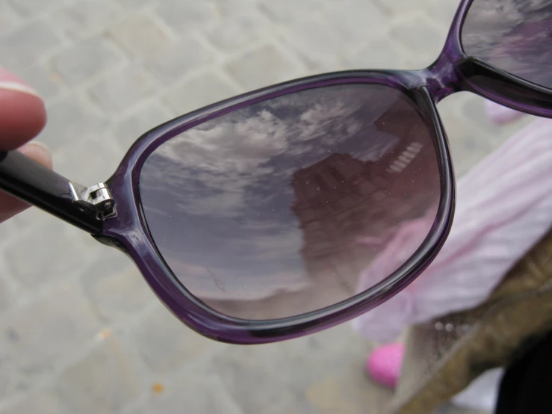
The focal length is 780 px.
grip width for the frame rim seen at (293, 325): 5.9 centimeters
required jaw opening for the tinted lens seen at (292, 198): 5.7 centimeters
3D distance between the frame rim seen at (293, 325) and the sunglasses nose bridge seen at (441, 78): 6.3 centimeters
